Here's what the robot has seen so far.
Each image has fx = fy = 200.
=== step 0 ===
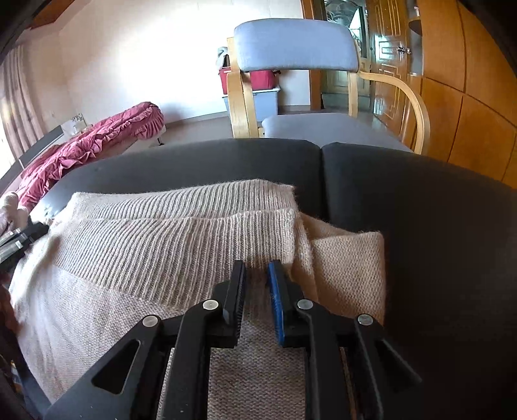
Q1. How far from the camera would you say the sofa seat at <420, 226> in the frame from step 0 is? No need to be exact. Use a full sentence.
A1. The sofa seat at <420, 226> in the frame from step 0 is at a depth of 6 inches.

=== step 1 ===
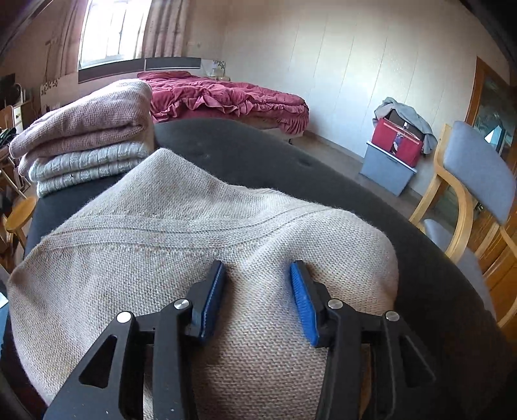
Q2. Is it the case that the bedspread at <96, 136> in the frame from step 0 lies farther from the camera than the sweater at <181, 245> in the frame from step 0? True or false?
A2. True

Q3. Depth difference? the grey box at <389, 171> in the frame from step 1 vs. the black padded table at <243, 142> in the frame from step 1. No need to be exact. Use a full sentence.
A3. Subtracting the depth of the black padded table at <243, 142> in the frame from step 1 from that of the grey box at <389, 171> in the frame from step 1 gives 46 inches.

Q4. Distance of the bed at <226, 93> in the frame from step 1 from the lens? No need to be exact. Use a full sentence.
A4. The photo places the bed at <226, 93> in the frame from step 1 at a depth of 39 inches.

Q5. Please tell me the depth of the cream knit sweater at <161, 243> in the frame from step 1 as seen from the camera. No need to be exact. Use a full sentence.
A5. The camera's distance to the cream knit sweater at <161, 243> in the frame from step 1 comes out to 5 inches.

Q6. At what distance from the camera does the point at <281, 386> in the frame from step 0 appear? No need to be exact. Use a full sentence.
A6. From where the picture was taken, the point at <281, 386> in the frame from step 0 is about 3 inches away.

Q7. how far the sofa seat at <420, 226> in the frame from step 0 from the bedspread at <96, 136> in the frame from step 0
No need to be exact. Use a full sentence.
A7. The direct distance between the sofa seat at <420, 226> in the frame from step 0 and the bedspread at <96, 136> in the frame from step 0 works out to 63 inches.

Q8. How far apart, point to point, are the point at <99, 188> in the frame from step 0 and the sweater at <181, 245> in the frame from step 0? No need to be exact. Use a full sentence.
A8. A string stretched from the point at <99, 188> in the frame from step 0 to the sweater at <181, 245> in the frame from step 0 would measure 13 inches.

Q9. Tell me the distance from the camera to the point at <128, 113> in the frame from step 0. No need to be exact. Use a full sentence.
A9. The camera sees the point at <128, 113> in the frame from step 0 at a depth of 54 inches.

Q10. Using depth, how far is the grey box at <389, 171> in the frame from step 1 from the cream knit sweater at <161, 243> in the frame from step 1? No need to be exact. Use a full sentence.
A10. In the real scene, the grey box at <389, 171> in the frame from step 1 and the cream knit sweater at <161, 243> in the frame from step 1 are separated by 81 inches, point to point.

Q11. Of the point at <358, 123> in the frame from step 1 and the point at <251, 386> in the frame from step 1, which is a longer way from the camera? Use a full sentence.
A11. For the point at <358, 123> in the frame from step 1 versus the point at <251, 386> in the frame from step 1, the deeper object is the point at <358, 123> in the frame from step 1.

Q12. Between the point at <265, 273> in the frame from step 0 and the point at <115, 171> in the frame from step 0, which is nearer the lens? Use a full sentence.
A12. Between the point at <115, 171> in the frame from step 0 and the point at <265, 273> in the frame from step 0, the one more in the foreground is the point at <265, 273> in the frame from step 0.

